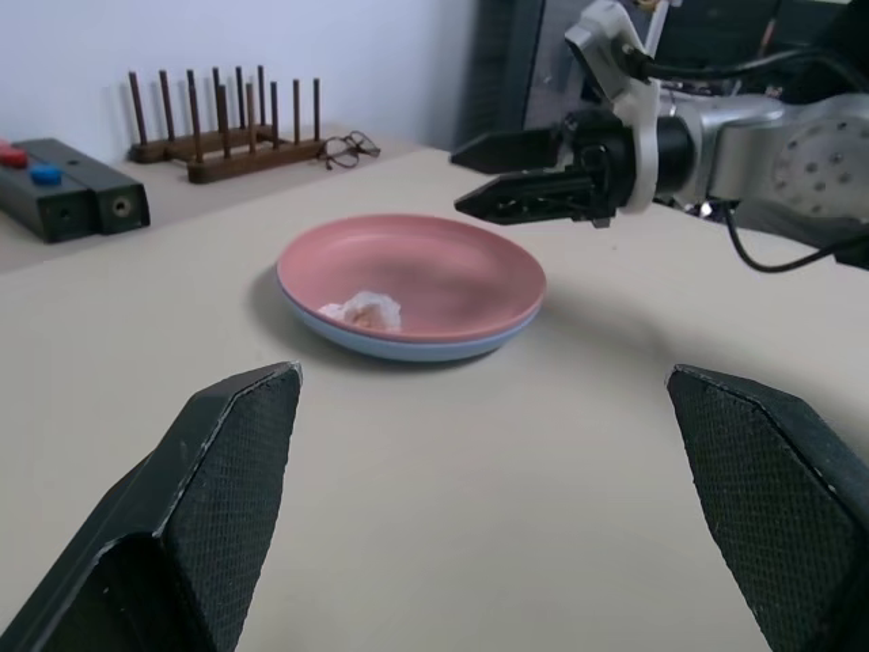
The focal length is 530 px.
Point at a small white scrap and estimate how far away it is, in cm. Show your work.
Pixel: (375, 311)
Endpoints: (335, 304), (399, 315)
Span in pixels = √((399 − 335)² + (315 − 304)²) = 65 px
True span ≈ 4.5 cm
Distance from the camera = focal length × true span ÷ span in pixels = 530 × 4.5 ÷ 65 = 36.7 cm
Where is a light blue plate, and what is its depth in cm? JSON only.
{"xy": [405, 352], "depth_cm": 31.4}
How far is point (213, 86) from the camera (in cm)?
72.3
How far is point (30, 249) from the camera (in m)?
0.416
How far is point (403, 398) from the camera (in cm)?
30.5
